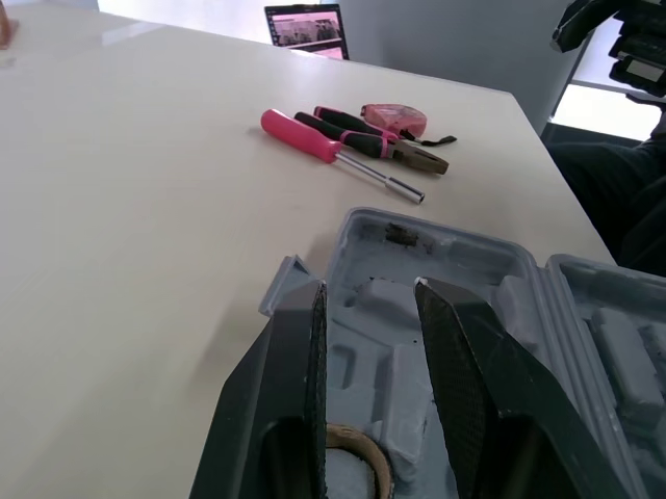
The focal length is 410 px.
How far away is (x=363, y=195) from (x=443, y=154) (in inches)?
5.13

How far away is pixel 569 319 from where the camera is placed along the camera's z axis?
0.654ft

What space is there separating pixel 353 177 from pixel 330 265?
0.463 ft

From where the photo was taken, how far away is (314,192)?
0.298m

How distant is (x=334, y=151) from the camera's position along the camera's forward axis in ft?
1.130

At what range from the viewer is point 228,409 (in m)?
0.062

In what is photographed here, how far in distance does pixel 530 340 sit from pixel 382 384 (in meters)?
0.078

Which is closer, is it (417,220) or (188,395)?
(188,395)

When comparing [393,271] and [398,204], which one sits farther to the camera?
[398,204]

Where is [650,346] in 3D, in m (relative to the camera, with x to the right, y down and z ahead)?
(0.169, 0.052, 0.216)

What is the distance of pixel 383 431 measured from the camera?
0.476ft

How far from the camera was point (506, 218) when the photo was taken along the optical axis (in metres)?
0.309

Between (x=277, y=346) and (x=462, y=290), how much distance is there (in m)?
0.041

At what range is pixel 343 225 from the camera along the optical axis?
0.765 feet

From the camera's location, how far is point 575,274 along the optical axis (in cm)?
24.1

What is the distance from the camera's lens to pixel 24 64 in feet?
1.397

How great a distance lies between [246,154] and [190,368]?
203 mm

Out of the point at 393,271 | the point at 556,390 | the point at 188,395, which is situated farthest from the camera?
the point at 393,271

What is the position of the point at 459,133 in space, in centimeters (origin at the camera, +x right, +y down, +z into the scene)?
(13.8, -12.6, 44.7)

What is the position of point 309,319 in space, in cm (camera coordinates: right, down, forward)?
(-0.4, 1.3, 7.5)

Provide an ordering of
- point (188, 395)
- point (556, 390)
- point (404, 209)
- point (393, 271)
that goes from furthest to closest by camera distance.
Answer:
point (404, 209)
point (393, 271)
point (188, 395)
point (556, 390)

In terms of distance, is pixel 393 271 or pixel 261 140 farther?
pixel 261 140

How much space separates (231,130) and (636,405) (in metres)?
0.334
